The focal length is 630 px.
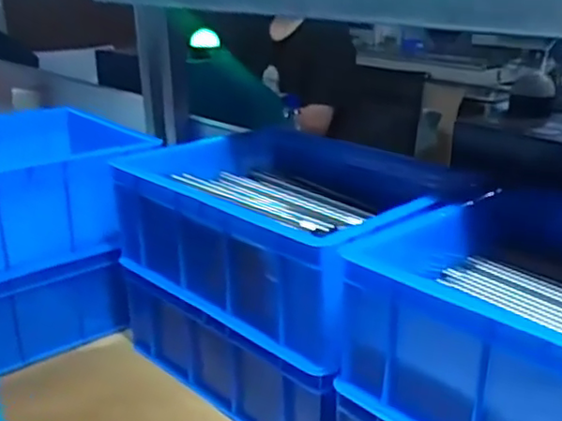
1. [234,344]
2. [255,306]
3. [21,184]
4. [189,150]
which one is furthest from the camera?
[189,150]

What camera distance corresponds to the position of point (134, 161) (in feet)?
2.428

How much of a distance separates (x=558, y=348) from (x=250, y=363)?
33.9 cm

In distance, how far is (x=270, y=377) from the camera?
1.969 ft

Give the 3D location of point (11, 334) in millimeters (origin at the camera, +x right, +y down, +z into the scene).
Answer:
(-310, 144, 731)

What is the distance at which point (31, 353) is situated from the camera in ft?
2.500

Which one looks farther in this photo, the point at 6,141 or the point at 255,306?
the point at 6,141

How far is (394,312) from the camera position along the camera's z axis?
0.454 m

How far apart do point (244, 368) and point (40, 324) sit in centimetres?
27.9

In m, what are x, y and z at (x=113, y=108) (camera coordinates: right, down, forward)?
(-0.405, -0.245, 1.557)

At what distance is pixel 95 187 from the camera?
73.9 cm

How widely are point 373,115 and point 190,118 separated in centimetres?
104.3

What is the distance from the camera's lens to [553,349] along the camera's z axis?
37.2 centimetres

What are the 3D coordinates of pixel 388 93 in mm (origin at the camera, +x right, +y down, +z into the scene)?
(337, -363, 1986)

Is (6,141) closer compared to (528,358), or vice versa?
(528,358)

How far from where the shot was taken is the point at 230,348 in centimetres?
65.0

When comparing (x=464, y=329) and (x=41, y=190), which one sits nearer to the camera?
(x=464, y=329)

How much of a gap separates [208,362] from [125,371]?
13.0cm

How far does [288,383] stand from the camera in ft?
1.925

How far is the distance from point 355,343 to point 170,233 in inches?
9.95

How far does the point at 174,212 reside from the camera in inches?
25.55

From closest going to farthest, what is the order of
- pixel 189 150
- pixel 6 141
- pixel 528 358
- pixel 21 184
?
pixel 528 358 → pixel 21 184 → pixel 189 150 → pixel 6 141

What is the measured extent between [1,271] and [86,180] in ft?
0.461
